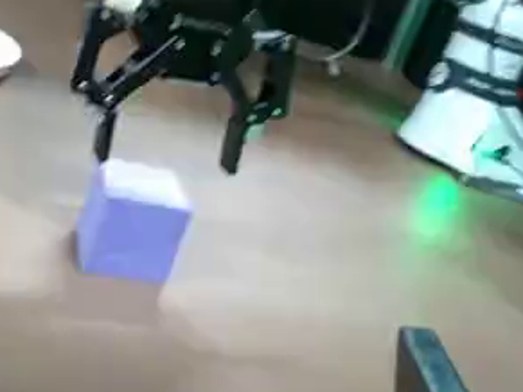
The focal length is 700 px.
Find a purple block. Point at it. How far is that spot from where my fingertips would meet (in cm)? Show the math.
Where the fingertips would meet: at (194, 336), depth ≈ 15.6 cm
Purple block: at (139, 213), depth ≈ 45.0 cm
Forward = object depth − fingertip depth = 45.0 − 15.6 = 29.4 cm
Right of the fingertips ≈ -5.1 cm
Down from the fingertips ≈ 1.5 cm
Straight-line distance = √(forward² + right² + down²) = √(29.4² + (-5.1)² + 1.5²) = 29.9 cm
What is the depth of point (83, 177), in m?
0.597
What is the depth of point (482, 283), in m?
0.675
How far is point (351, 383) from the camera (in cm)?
45.1
